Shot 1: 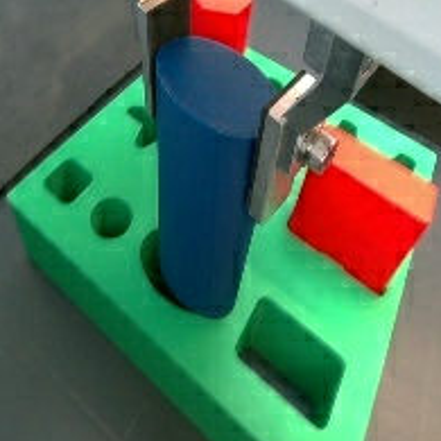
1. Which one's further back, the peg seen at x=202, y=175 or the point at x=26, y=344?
the point at x=26, y=344
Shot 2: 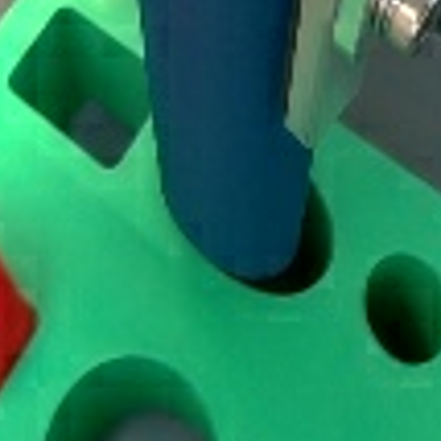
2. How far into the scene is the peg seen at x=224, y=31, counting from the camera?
roughly 13.5 cm
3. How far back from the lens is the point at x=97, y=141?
roughly 27.7 cm
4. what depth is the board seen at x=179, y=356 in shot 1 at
roughly 18.5 cm
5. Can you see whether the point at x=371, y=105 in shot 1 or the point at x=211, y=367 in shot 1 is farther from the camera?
the point at x=371, y=105 in shot 1
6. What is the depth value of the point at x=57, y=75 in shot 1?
roughly 31.6 cm
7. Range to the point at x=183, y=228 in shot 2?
roughly 20.5 cm
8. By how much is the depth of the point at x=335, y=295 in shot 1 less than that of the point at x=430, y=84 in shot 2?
7.1 cm
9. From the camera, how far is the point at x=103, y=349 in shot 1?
roughly 23.0 cm
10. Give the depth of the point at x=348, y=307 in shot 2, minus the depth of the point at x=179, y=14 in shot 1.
6.4 cm
